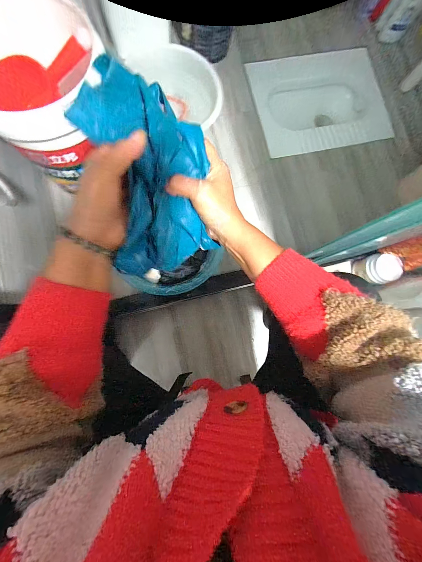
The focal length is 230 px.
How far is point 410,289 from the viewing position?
674mm

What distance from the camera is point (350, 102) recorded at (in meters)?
0.998

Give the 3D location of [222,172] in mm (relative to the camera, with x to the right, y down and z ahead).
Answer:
(14, -133, 280)

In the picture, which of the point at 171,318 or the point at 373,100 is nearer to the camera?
the point at 171,318

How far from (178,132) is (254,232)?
0.141 m

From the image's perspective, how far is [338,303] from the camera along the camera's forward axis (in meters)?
0.236

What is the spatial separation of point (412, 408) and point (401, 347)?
0.166ft

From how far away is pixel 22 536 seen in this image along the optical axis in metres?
0.132

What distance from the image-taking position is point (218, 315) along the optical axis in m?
0.801

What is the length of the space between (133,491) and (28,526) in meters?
0.060

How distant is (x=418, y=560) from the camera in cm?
11.7

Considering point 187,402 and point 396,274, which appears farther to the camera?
point 396,274

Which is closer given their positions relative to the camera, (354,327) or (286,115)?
(354,327)

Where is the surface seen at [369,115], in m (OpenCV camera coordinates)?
(0.665, -0.696, 0.963)

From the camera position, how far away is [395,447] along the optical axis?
16.0 centimetres

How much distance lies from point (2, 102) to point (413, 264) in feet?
3.706

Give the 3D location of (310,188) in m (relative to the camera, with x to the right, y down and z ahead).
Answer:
(0.391, -0.362, 0.897)

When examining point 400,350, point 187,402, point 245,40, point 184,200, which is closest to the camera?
point 400,350

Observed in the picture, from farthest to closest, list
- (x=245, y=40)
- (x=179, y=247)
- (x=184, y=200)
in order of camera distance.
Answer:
(x=245, y=40) → (x=179, y=247) → (x=184, y=200)

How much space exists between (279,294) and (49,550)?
0.862 ft

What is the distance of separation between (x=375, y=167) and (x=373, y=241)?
1.338 ft

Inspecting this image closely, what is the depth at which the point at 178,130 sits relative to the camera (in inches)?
10.03

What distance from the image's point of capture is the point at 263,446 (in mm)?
193
